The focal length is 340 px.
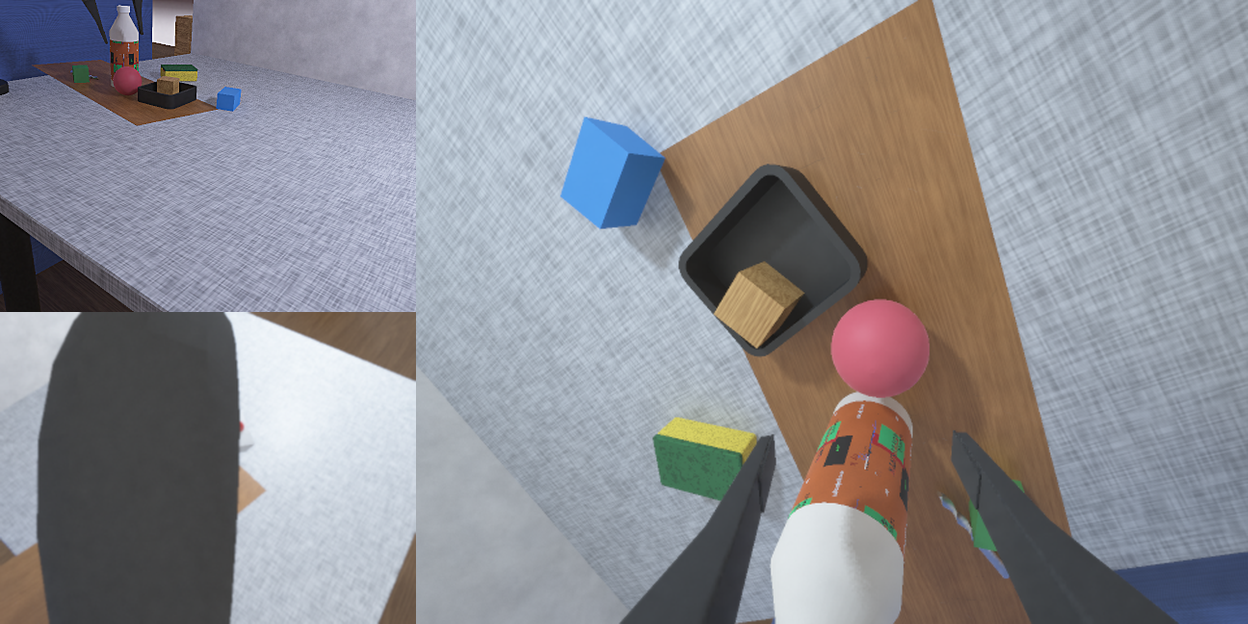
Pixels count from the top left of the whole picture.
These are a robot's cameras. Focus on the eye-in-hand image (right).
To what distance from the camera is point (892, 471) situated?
215mm

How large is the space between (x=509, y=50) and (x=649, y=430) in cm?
36.1

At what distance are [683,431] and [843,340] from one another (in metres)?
0.218

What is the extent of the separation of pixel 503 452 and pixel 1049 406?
660 millimetres

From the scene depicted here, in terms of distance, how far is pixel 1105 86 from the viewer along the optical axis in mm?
187

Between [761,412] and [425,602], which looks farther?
[425,602]

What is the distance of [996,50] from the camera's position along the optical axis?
7.66 inches

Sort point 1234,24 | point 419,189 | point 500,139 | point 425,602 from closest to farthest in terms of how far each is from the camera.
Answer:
point 1234,24 < point 500,139 < point 419,189 < point 425,602

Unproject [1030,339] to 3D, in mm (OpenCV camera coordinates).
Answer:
(140, 20, 240)

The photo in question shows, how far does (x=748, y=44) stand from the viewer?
0.227 m

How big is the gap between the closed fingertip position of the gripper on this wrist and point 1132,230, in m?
0.207

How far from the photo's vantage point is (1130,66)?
182 mm

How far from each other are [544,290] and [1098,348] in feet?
1.607

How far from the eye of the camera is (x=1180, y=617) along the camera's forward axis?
1.331ft

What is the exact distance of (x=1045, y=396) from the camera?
0.250 meters

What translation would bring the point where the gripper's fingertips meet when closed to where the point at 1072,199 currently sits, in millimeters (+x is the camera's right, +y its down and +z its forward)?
(133, -127, 60)

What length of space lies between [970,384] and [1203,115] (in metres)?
0.202

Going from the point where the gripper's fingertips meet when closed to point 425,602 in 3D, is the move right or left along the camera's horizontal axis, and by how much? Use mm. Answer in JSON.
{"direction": "left", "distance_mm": 463}

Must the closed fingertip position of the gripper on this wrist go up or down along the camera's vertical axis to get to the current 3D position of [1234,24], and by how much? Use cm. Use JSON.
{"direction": "up", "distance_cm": 20.0}

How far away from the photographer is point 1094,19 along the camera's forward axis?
0.591 ft

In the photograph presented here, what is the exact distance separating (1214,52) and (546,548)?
0.810 meters

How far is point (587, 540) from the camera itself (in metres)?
0.484

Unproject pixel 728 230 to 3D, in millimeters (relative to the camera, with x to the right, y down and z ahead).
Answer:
(-81, -63, 266)

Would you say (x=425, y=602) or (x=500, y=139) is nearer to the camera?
(x=500, y=139)

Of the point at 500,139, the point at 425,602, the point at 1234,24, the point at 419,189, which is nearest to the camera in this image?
the point at 1234,24

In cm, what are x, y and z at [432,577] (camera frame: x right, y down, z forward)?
(-45.5, 30.3, 38.9)
